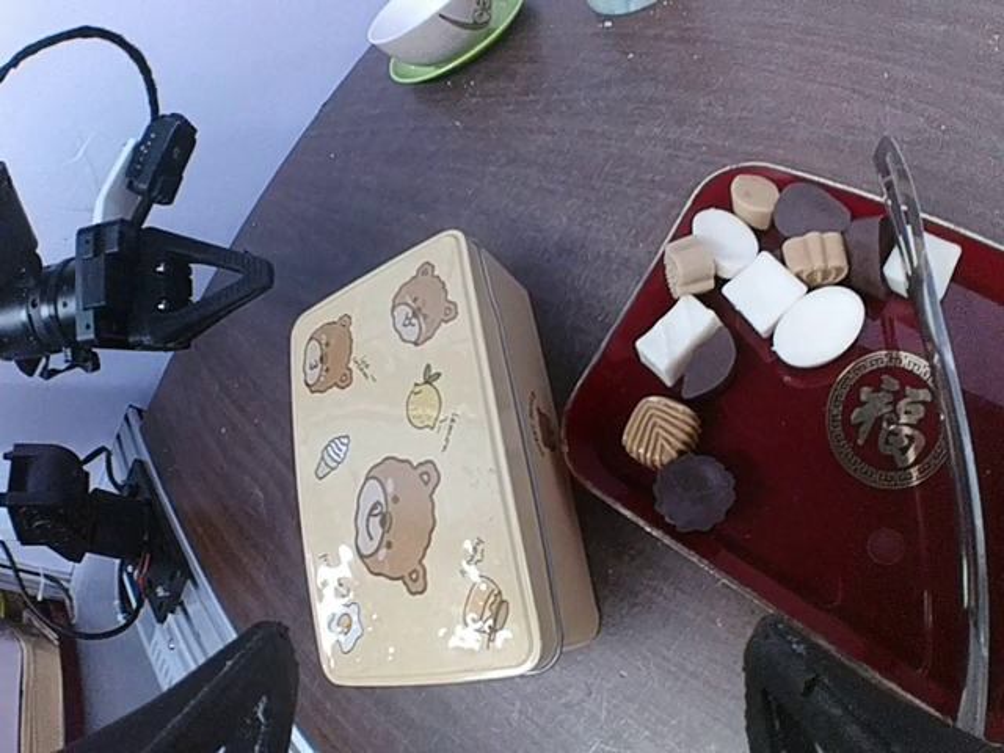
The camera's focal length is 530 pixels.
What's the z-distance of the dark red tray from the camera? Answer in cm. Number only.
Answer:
15.9
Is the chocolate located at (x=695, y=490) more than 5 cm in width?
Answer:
no
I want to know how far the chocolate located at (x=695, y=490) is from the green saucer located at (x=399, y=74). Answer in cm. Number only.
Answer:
44.3
